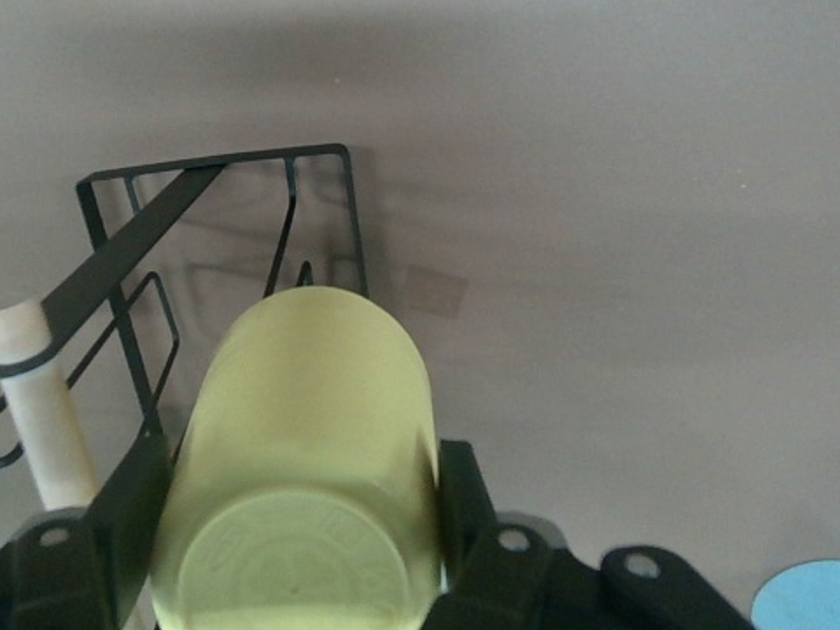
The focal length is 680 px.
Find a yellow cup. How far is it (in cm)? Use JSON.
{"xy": [300, 461], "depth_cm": 12.4}
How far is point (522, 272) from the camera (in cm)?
32.9
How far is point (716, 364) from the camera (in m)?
0.337
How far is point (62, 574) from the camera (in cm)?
10.4
